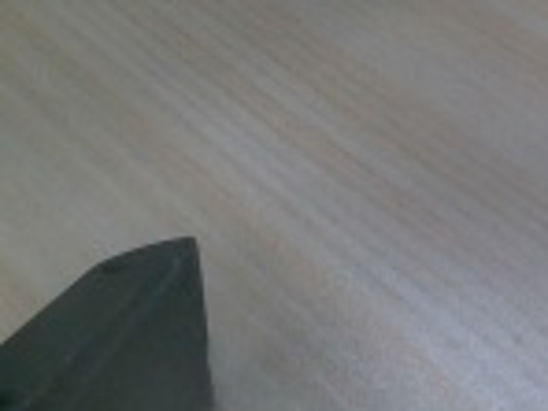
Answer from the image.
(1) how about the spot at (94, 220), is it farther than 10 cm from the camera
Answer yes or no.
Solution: Yes.
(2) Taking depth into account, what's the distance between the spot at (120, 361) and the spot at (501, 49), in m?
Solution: ~0.090 m
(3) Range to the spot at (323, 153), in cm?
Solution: Maybe 13.0 cm.
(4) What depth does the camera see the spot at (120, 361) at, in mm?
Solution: I'd say 73 mm.
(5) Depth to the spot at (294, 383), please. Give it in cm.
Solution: Estimated at 11.0 cm.
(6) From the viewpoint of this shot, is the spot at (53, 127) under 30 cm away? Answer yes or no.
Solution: Yes.
